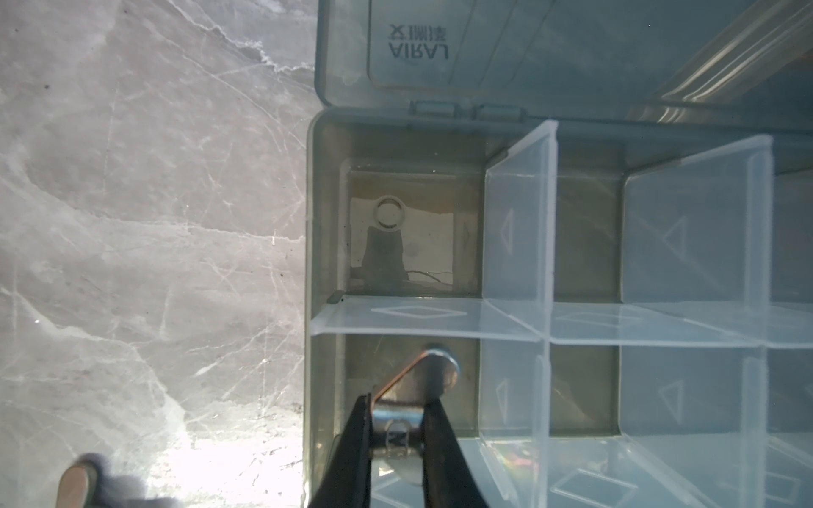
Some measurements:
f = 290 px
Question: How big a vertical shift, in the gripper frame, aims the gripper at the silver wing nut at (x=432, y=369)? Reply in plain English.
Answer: In the gripper's frame, the silver wing nut at (x=432, y=369) sits relative to its pointing line, up or down, at 2.0 centimeters up.

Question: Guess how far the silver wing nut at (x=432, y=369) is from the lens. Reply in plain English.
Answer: The camera depth at the silver wing nut at (x=432, y=369) is 8.3 centimeters.

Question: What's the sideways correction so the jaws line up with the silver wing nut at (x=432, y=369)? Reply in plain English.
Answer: I need to move sideways to line up with the silver wing nut at (x=432, y=369), and the move is 1.1 centimeters right.

